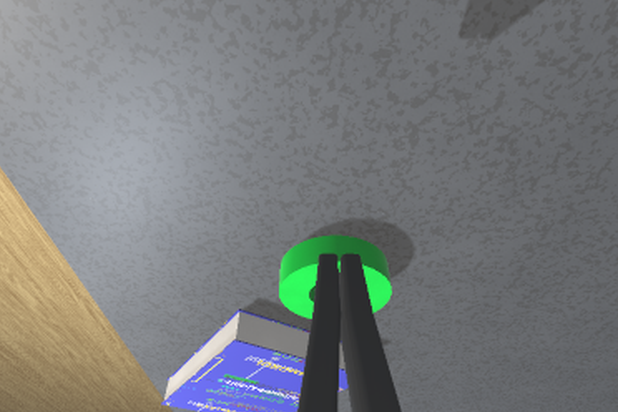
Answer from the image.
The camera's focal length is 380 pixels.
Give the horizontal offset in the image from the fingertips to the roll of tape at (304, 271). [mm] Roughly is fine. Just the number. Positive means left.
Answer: 10
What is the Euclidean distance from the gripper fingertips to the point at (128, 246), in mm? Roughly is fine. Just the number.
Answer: 158
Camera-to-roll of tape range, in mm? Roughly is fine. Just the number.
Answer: 215
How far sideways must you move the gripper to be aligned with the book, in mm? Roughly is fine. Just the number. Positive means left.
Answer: 56
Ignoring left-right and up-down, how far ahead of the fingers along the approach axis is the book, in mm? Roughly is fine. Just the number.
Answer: 44
